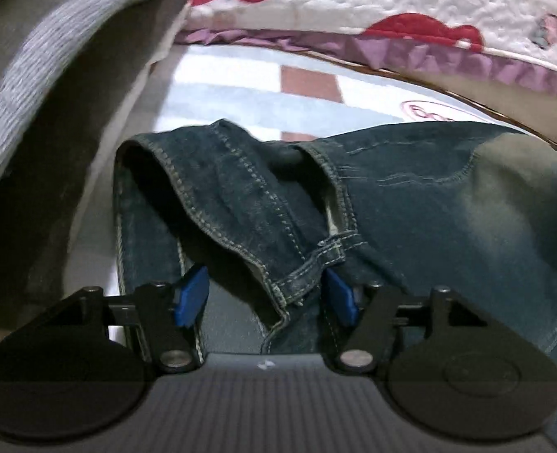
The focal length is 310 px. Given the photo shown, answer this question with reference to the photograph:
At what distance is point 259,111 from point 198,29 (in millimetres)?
162

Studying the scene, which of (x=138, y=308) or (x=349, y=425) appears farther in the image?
(x=138, y=308)

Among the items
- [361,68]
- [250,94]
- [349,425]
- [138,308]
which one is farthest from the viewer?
[361,68]

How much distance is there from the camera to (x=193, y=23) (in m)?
0.284

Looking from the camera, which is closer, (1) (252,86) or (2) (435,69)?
(1) (252,86)

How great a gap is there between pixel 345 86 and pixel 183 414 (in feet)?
1.058

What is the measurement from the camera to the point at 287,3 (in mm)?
277

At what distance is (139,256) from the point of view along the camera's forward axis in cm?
13.8

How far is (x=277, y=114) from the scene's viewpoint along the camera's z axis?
23.9 cm

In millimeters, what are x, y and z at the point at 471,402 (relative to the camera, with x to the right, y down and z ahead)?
(38, 35, 44)

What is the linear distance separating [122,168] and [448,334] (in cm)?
16.0

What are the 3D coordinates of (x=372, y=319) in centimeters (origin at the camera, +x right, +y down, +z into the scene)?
(2.7, 2.7, 8.1)

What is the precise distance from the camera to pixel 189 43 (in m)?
0.285

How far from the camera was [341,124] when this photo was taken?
253mm

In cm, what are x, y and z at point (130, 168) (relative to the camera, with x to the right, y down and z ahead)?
(-7.9, -3.0, 14.7)

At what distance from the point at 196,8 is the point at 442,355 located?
0.369m

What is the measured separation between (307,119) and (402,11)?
0.215 metres

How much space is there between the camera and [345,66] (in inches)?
12.96

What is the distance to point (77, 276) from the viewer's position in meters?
0.131

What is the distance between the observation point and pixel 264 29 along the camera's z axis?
304mm

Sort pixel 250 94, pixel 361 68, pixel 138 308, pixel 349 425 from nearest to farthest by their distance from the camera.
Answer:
pixel 349 425, pixel 138 308, pixel 250 94, pixel 361 68

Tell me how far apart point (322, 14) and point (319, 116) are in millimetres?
154
